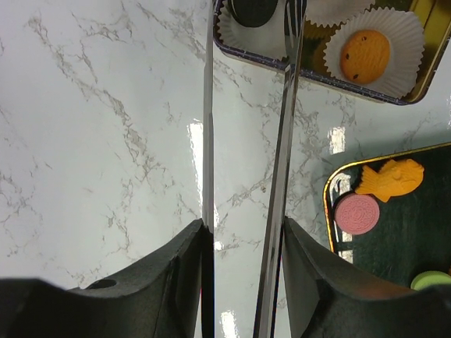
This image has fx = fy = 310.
**Question:** Judging by the photo, is the fish-shaped orange cookie at pixel x=398, y=178 left of the gripper fingertips or right of them?
**Answer:** Right

**Question:** Would the pink cookie at pixel x=358, y=210 have to shift to the right or to the left to be centred horizontally in the shot?
**Answer:** Left

**Question:** In the direction the gripper is pointing, would moving 0.2m leave the fingertips short of the fish-shaped orange cookie at pixel x=398, y=178? (yes/no)
**Answer:** No

